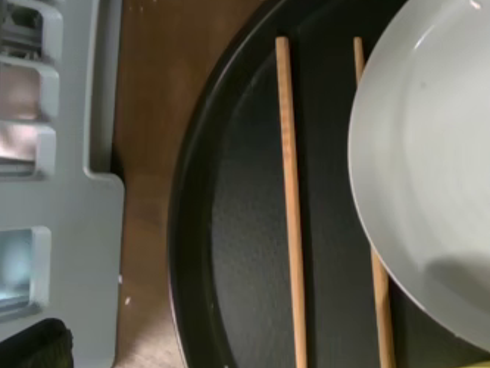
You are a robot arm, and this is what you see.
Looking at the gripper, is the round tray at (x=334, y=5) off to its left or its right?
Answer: Right
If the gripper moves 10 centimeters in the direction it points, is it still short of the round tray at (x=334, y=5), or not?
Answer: Yes
